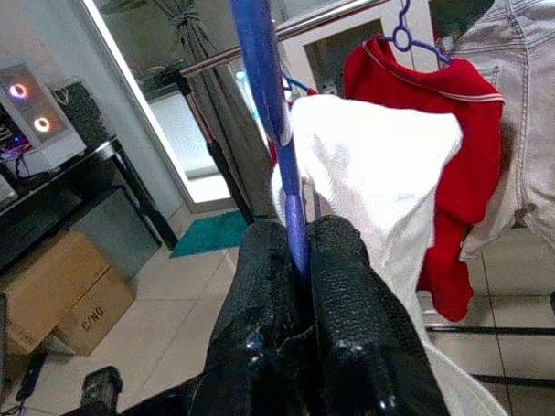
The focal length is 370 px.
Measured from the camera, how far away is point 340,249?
0.074 meters

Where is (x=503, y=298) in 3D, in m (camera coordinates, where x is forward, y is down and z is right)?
(1.030, 0.255, 0.637)

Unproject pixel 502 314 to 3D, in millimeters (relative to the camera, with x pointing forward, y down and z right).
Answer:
(991, 290, 609)

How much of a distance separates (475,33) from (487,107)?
0.493ft

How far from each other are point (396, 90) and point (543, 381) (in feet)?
2.411

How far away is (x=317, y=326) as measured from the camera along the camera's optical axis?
6.2cm

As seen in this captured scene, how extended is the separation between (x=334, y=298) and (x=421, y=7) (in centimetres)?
106.5

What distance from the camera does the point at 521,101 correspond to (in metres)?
0.535

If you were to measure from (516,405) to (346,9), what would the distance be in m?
0.901

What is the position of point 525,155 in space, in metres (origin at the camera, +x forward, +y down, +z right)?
(0.551, -0.079, 0.376)

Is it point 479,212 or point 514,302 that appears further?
point 514,302

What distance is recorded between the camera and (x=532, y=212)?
581 mm

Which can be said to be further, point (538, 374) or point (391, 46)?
point (538, 374)

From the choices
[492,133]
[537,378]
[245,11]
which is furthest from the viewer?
[537,378]

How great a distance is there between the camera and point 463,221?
2.087ft

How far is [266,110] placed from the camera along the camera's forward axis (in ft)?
0.223

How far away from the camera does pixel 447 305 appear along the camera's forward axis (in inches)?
33.85

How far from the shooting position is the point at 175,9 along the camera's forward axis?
4.698ft

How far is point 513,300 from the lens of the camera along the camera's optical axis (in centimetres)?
101.5

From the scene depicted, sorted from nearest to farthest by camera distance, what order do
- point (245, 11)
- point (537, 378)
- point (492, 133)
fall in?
1. point (245, 11)
2. point (492, 133)
3. point (537, 378)

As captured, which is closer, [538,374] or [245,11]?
[245,11]

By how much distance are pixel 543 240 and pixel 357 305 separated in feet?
2.268

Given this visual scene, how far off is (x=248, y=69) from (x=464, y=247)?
2.477ft
